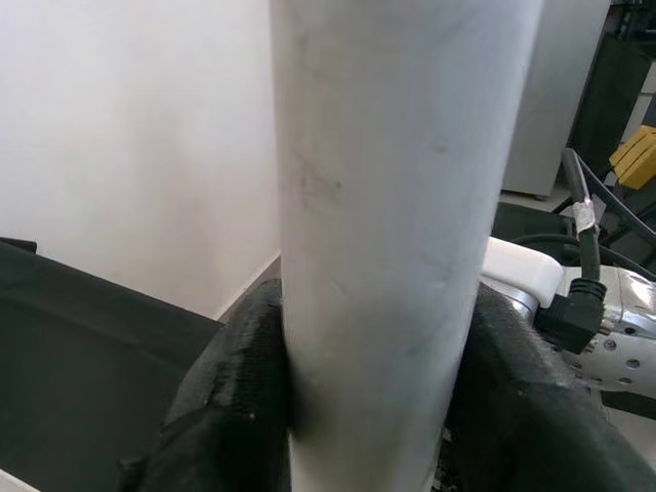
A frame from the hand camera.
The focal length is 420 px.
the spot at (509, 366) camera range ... 6.0 centimetres
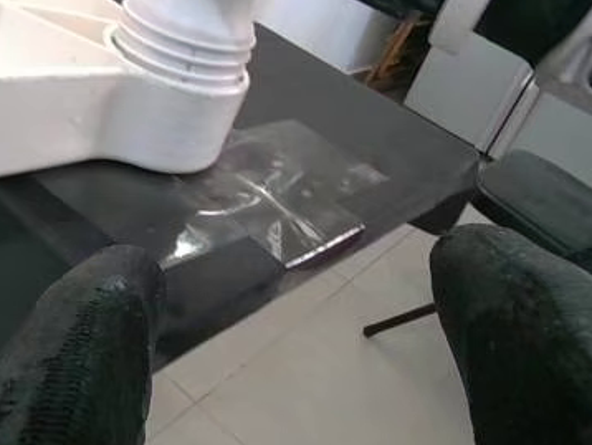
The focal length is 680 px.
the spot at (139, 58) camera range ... 23.5 centimetres
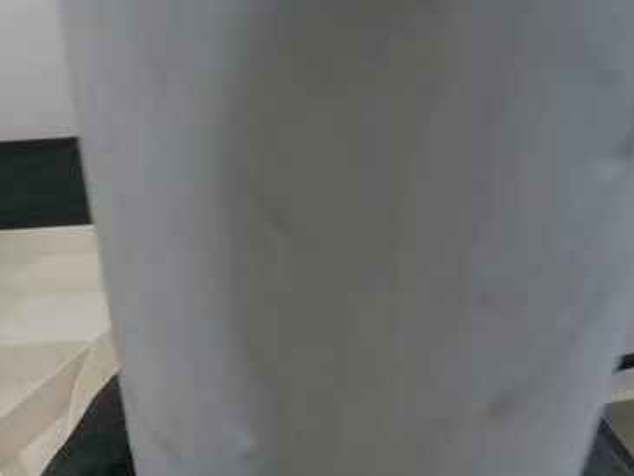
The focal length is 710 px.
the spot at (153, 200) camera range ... 5.6 centimetres
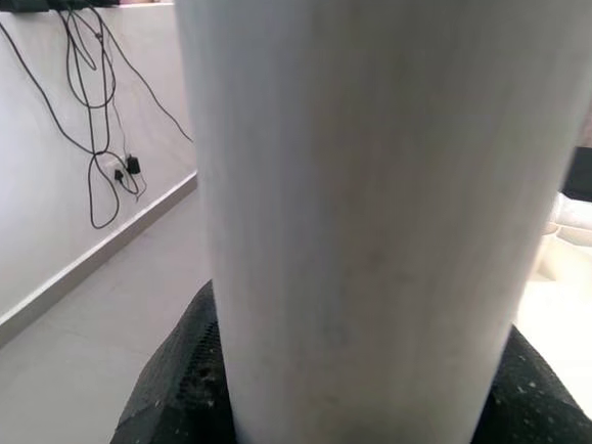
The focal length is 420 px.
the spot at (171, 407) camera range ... 5.7 centimetres
